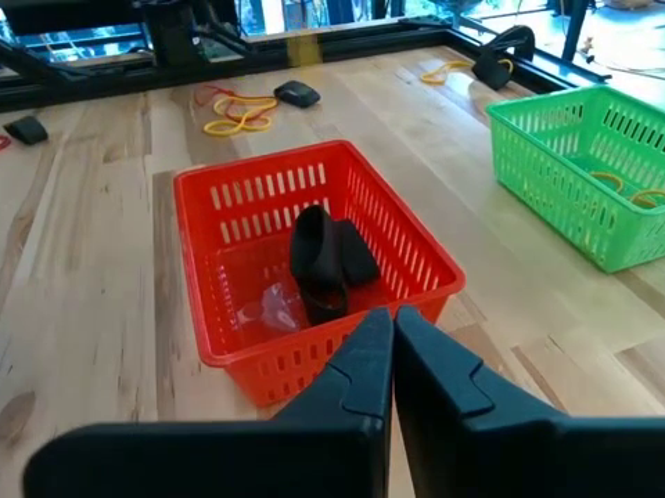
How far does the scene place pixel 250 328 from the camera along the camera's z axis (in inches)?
9.86

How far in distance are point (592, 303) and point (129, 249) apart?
297 millimetres

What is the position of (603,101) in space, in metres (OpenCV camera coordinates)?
(0.214, -0.117, 0.344)

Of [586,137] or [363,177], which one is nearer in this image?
[363,177]

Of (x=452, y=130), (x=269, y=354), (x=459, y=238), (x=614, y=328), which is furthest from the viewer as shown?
(x=452, y=130)

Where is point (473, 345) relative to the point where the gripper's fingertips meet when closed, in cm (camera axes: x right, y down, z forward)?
(5.9, 3.2, 12.5)

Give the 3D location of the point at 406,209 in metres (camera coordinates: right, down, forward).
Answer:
(0.039, -0.021, 0.233)

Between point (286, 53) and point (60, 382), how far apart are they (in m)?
0.493

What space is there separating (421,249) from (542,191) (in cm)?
12.9

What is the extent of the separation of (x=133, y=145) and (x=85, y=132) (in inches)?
2.95

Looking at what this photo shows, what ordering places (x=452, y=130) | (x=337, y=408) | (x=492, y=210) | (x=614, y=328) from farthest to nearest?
(x=452, y=130) → (x=492, y=210) → (x=614, y=328) → (x=337, y=408)

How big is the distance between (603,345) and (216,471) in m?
0.245

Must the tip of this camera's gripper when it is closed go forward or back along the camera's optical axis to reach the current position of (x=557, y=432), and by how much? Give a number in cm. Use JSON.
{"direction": "back", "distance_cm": 7.3}

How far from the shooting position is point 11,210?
0.366m

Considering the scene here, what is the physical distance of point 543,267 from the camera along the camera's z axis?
0.275m

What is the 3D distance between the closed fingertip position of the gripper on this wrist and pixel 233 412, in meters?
0.135

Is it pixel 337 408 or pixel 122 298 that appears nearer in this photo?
pixel 337 408

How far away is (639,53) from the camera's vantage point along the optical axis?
120.18 inches

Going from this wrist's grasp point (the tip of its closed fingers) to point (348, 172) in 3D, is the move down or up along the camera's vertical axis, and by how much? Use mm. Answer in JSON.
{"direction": "up", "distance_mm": 68}

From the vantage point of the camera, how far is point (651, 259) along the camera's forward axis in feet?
0.872

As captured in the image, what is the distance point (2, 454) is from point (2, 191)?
0.266 metres

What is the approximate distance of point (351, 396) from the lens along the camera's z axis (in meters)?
0.063

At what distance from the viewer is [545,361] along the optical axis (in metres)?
0.222

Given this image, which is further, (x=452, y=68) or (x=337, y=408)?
(x=452, y=68)

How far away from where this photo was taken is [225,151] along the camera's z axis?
16.65 inches

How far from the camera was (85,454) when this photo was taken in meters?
0.036

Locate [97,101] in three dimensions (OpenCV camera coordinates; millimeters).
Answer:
(-276, -174, 541)
